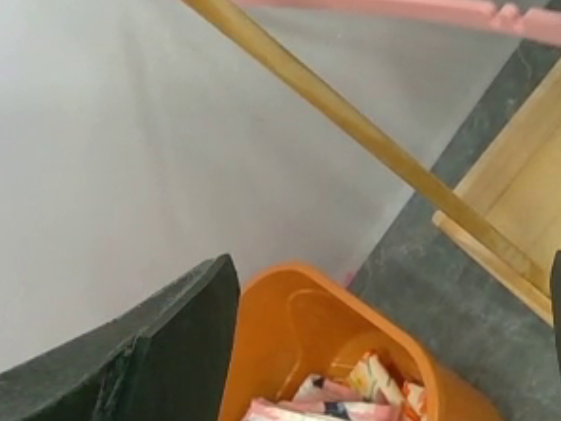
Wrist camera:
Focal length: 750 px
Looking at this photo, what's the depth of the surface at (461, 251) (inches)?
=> 30.4 inches
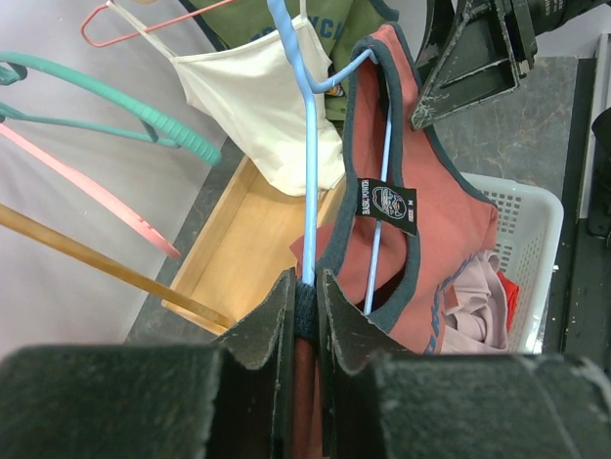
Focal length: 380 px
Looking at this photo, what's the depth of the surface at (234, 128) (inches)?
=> 26.1 inches
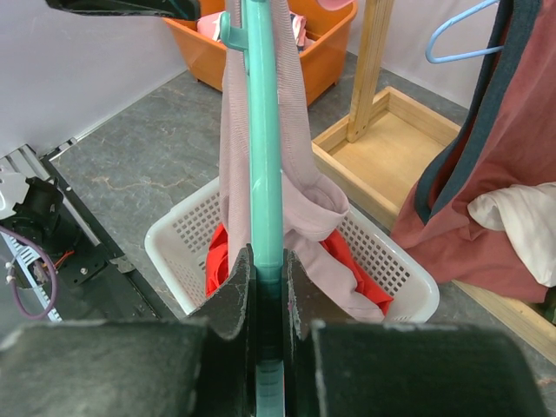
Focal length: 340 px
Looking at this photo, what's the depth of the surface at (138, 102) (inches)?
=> 32.2 inches
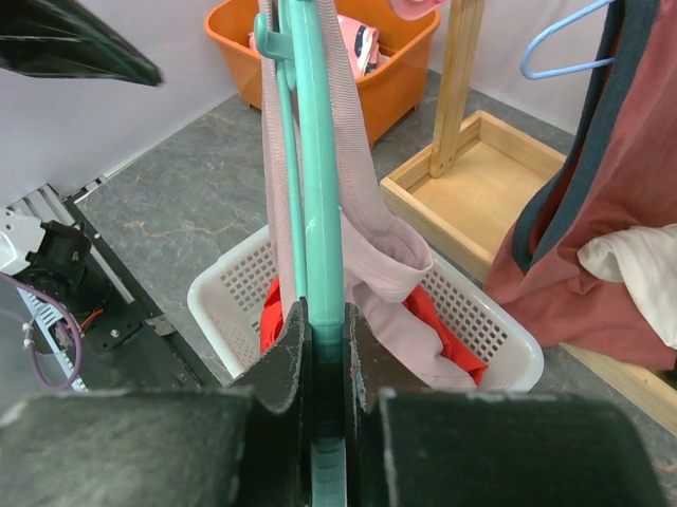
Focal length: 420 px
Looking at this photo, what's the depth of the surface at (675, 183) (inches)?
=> 17.0 inches
